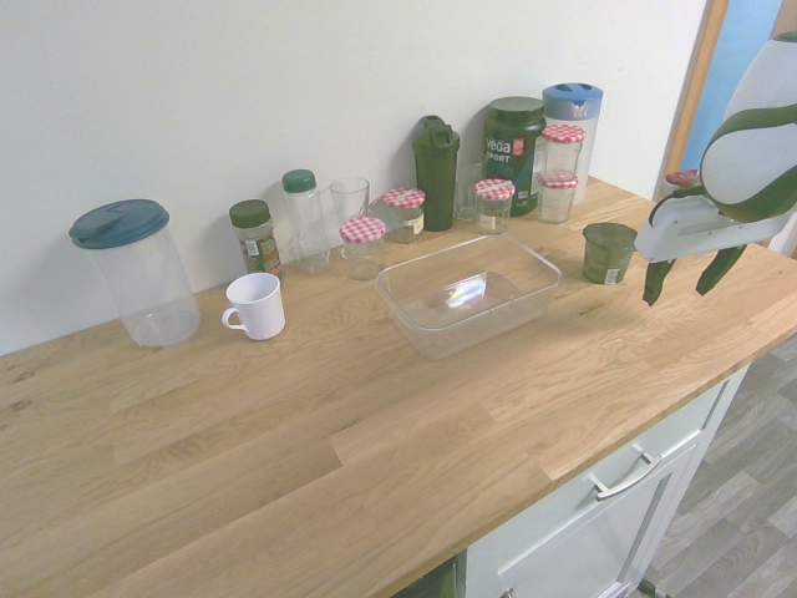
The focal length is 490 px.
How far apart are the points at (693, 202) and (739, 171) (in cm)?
16.2
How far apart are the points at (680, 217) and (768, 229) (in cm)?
15.4
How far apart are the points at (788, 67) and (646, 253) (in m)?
0.227
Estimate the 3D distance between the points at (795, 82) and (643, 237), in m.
0.208
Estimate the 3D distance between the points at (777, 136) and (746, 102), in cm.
13.0
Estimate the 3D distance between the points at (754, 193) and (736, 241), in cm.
24.1
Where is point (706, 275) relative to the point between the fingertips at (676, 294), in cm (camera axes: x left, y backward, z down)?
-3.8, 0.9, -2.7
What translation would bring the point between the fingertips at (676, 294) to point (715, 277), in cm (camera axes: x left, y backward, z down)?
-4.1, 2.5, -2.4
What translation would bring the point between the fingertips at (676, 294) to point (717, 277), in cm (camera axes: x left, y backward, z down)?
-4.4, 2.5, -2.4
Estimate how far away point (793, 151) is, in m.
0.390
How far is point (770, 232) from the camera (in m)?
0.631
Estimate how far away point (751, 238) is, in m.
0.631
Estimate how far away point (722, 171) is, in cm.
44.1
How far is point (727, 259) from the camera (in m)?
0.663
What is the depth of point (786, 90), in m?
0.469
